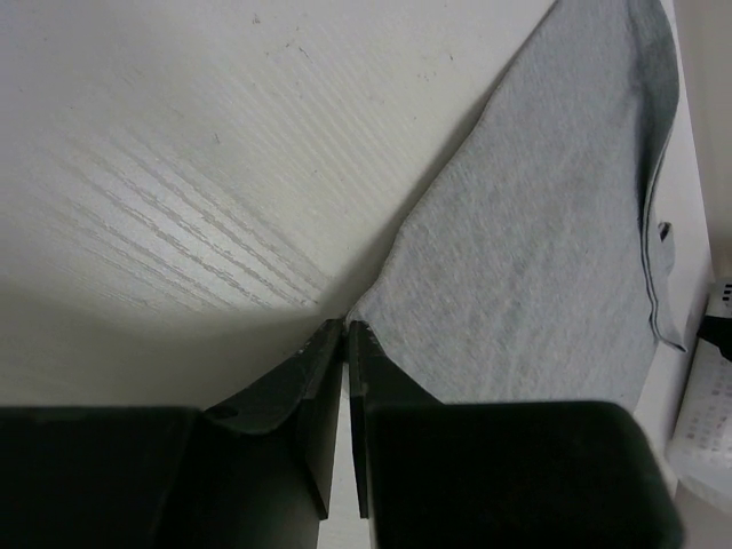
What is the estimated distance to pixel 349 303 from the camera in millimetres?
157

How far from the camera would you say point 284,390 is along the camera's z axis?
86 mm

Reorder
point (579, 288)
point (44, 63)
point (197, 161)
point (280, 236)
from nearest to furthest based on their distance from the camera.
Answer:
point (44, 63)
point (197, 161)
point (280, 236)
point (579, 288)

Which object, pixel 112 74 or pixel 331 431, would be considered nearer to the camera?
pixel 112 74

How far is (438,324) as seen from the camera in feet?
0.621

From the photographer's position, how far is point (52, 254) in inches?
3.77

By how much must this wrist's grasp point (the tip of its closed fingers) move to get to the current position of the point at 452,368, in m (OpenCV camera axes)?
(0.047, 0.023, 0.051)

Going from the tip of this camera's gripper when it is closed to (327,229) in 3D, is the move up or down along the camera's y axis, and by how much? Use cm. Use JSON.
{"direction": "up", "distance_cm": 3.3}

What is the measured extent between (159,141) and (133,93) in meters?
0.012

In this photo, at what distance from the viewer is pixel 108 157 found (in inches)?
3.96

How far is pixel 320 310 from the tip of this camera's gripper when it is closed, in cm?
1.0

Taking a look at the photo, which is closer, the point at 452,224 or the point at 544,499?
the point at 544,499

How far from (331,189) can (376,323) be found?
51mm

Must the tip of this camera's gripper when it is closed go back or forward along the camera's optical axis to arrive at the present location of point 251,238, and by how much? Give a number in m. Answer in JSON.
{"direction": "back", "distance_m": 0.022}

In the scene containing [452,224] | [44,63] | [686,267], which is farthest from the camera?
[686,267]

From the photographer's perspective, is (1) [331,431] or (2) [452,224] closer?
(1) [331,431]

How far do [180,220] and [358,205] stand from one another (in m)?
0.061

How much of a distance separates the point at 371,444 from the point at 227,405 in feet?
0.146

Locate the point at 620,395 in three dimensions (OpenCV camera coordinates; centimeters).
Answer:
(23.0, 10.0, 38.7)

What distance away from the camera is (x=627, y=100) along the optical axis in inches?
12.36

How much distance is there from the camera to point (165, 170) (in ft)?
0.359

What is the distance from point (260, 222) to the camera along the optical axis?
5.08 inches

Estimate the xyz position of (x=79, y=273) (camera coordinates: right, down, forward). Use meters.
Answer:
(-0.063, -0.002, 0.100)

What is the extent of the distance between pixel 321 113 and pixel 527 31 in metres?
0.139

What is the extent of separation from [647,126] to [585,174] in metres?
0.112

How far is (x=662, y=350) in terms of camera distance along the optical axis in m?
0.486

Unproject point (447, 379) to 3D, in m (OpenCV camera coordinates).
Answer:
(0.040, 0.044, 0.199)
